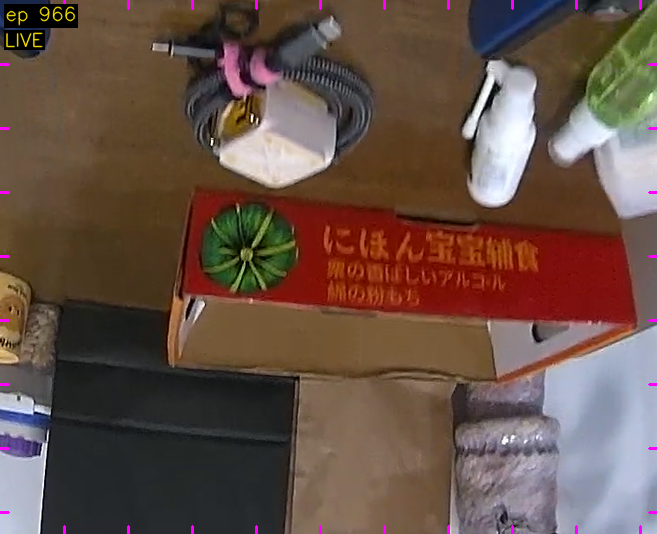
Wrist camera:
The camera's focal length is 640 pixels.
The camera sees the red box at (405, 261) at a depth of 16.0 in.
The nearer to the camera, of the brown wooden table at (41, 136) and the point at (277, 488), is the brown wooden table at (41, 136).
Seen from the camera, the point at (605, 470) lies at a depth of 34.5 in.
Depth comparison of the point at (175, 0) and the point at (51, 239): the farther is the point at (51, 239).
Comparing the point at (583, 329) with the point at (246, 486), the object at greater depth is the point at (246, 486).
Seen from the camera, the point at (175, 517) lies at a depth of 24.0 in.
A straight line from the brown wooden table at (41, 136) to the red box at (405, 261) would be 9.2 in long.
